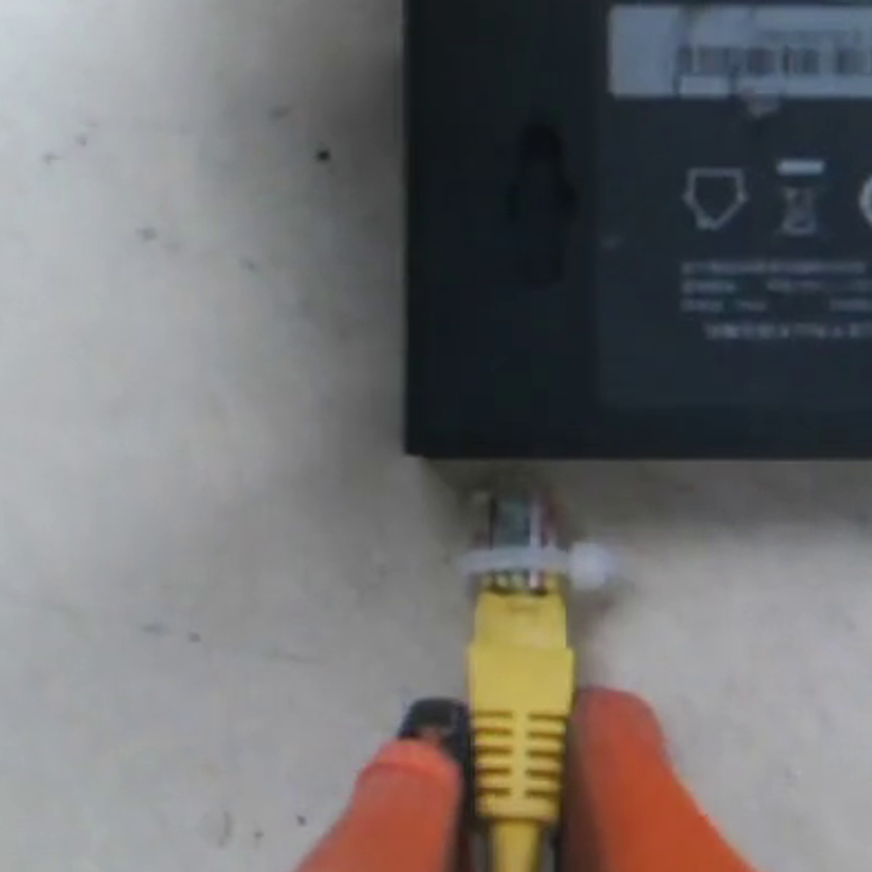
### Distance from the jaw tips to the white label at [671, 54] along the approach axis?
About 19 mm

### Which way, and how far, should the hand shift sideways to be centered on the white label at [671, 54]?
Right: 16 mm

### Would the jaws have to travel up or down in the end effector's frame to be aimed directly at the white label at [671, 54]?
Up

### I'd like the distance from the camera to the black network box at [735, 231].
About 112 mm

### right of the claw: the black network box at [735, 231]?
Yep

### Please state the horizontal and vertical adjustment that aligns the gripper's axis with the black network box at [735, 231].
Right: 22 mm and up: 57 mm

